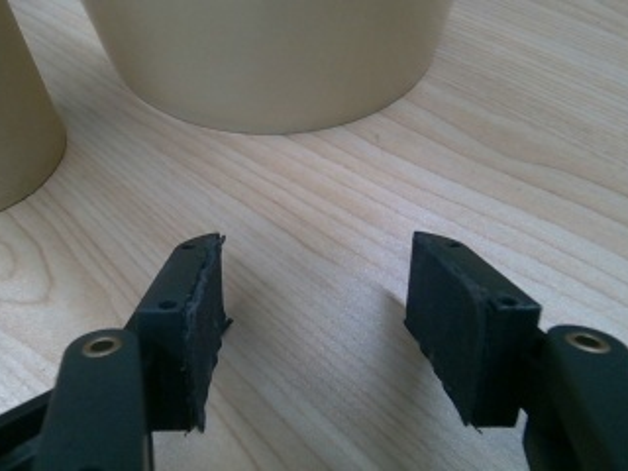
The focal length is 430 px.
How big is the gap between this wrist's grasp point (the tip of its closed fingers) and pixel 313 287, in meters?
0.008

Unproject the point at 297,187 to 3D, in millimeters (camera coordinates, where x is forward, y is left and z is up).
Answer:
(132, 5, 15)

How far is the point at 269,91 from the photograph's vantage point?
12.9 centimetres

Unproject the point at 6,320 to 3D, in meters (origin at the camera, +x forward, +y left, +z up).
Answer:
(0.103, 0.079, -0.022)

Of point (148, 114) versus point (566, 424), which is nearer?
point (566, 424)

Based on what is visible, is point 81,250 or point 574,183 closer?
point 81,250

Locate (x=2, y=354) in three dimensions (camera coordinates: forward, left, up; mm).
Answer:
(99, 77, -29)

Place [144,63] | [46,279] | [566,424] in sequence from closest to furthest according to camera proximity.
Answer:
[566,424] < [46,279] < [144,63]

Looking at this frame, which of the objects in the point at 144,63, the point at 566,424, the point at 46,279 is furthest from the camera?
the point at 144,63

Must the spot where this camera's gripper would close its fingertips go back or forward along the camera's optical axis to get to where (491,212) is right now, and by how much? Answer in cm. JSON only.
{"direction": "forward", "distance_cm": 1.9}

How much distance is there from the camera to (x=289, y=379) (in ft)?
0.33

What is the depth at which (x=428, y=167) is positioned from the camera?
0.14 m

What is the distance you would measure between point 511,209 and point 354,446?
8.3 cm

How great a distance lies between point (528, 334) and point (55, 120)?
14.0cm

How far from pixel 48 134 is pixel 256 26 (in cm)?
7.0

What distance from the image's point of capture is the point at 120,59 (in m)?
0.14

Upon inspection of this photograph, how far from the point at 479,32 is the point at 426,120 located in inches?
2.35

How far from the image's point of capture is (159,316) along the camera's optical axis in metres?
0.06

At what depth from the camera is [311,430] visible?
0.10 metres

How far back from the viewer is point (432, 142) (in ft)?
0.48

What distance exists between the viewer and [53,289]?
10.9 centimetres

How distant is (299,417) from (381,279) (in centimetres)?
4.2

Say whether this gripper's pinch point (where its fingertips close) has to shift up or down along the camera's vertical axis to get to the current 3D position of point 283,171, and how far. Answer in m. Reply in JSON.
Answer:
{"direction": "up", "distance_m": 0.027}

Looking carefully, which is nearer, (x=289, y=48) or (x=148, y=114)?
(x=289, y=48)

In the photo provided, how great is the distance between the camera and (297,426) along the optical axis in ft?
0.32

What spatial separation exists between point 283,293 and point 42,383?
6.2 centimetres

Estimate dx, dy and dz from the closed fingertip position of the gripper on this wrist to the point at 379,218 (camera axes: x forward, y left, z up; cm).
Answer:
(1.5, -1.9, 1.1)
